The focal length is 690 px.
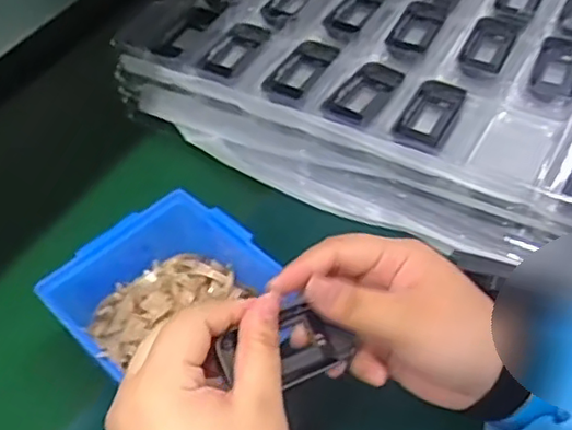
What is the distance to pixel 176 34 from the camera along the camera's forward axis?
610 mm

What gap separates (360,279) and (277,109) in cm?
20.0

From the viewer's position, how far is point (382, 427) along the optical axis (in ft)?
1.46

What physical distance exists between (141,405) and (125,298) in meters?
0.20

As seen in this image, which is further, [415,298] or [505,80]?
[505,80]

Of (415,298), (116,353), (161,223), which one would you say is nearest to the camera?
(415,298)

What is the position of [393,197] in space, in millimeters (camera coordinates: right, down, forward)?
(82, -13, 531)

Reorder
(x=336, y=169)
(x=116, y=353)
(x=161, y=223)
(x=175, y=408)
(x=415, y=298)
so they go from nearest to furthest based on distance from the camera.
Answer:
(x=175, y=408)
(x=415, y=298)
(x=116, y=353)
(x=161, y=223)
(x=336, y=169)

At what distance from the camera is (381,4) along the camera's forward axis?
610mm

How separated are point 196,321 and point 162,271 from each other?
184 mm

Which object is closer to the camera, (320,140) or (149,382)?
(149,382)

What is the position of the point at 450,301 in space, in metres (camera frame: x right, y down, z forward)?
(0.086, 0.045, 0.361)

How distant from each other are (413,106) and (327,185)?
0.297 ft

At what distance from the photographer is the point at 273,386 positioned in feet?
1.03

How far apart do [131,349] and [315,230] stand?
0.19m

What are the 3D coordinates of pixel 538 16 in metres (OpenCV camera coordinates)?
(0.215, -0.168, 0.591)

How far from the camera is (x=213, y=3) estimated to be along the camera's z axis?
2.088ft

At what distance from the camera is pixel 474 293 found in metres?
0.37

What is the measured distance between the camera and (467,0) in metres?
0.61

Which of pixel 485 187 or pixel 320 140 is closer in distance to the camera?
pixel 485 187

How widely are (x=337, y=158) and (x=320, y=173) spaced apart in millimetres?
22

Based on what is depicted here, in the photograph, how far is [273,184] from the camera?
0.57 m

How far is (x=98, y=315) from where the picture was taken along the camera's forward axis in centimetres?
48.9
